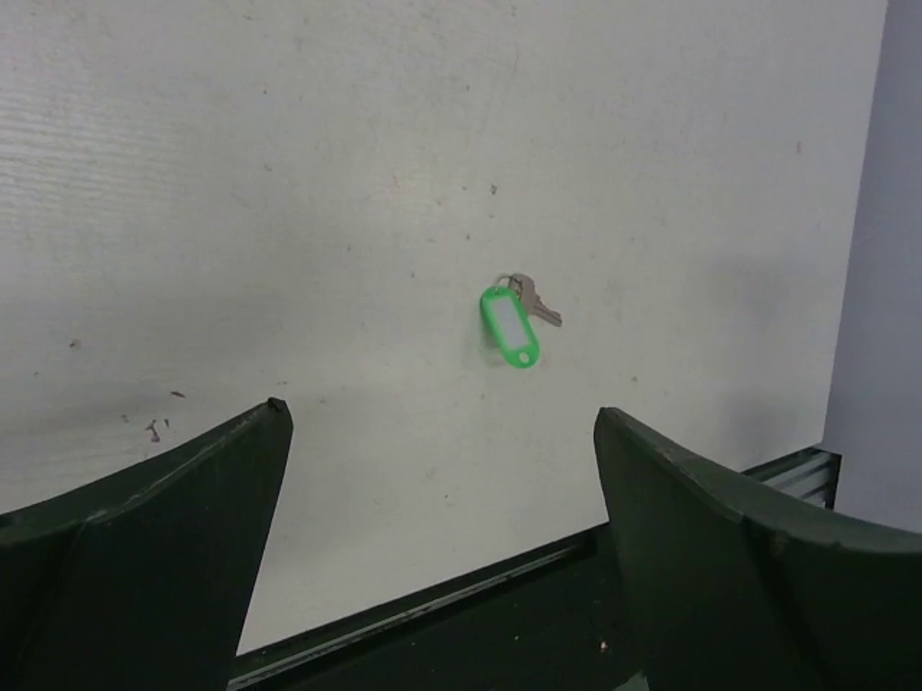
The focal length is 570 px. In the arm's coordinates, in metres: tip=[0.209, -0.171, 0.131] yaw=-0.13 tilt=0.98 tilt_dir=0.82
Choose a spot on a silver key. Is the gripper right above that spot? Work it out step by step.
Silver key: pixel (523, 287)
Spot straight below the gripper: (267, 360)
Offset right in the picture ~ 0.150 m
Offset up in the picture ~ 0.028 m
Picture right, in the arm's axes = (cos(yaw), sin(yaw)) = (cos(-0.13), sin(-0.13)) = (0.992, -0.130)
Picture up, in the arm's axes = (-sin(yaw), cos(yaw)) = (0.130, 0.992)
Move = offset right * picture right + offset up * picture up = 0.150 * (0.992, -0.130) + 0.028 * (0.130, 0.992) = (0.152, 0.008) m
Goal = tip + move = (0.209, -0.171) + (0.152, 0.008) = (0.361, -0.163) m
Length of the move = sqrt(0.152**2 + 0.008**2) = 0.152 m
Lined up (within 0.02 m)? 0.152 >= 0.02, so no
